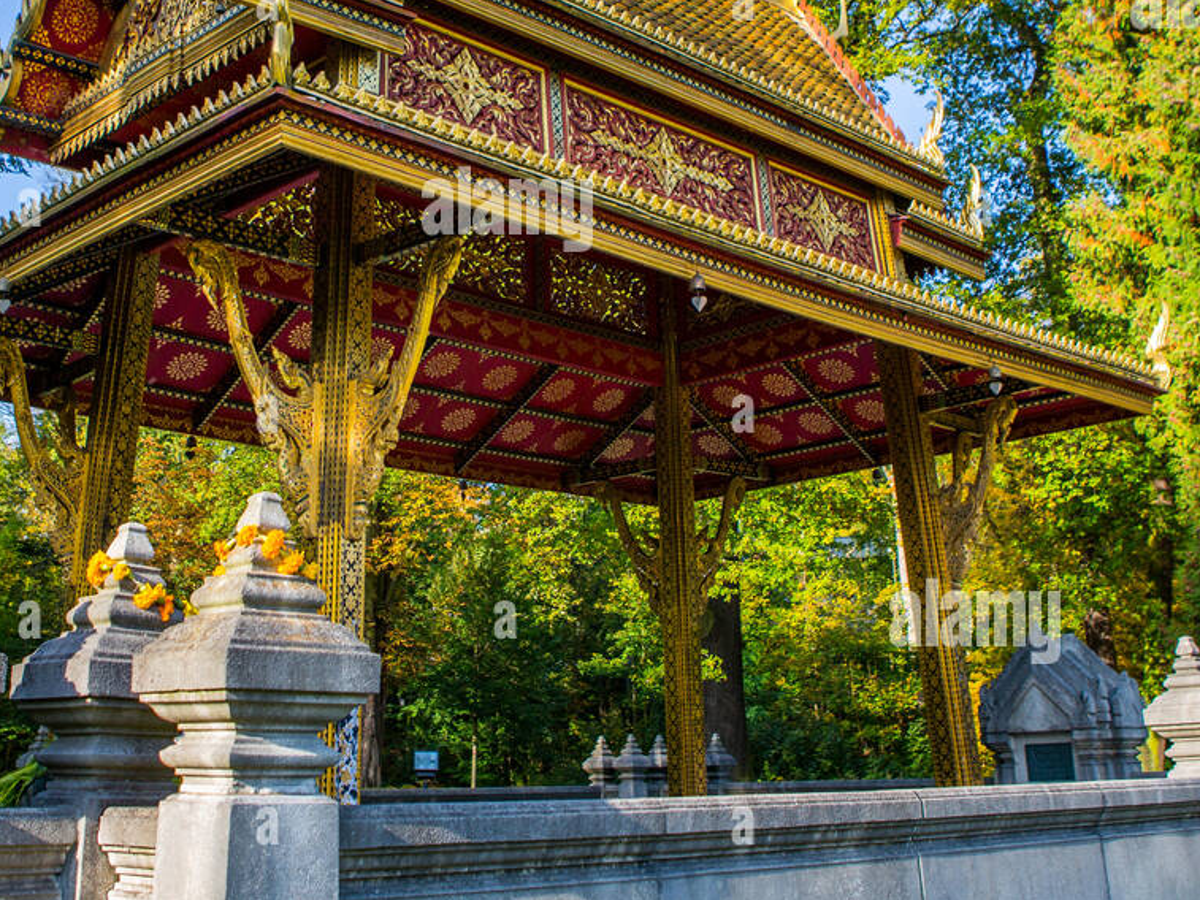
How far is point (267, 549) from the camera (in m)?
4.45
